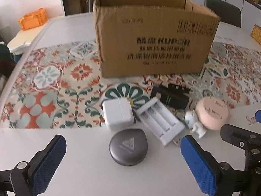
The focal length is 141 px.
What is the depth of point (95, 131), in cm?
22.6
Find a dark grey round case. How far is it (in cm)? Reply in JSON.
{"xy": [128, 150], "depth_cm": 18.1}
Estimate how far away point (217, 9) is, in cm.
60.7
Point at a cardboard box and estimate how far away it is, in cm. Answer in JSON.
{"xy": [154, 37], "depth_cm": 22.3}
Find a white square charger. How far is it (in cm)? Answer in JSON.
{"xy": [117, 114], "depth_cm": 21.3}
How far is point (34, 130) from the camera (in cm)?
22.2
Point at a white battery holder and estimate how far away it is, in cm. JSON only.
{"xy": [159, 119], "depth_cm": 22.8}
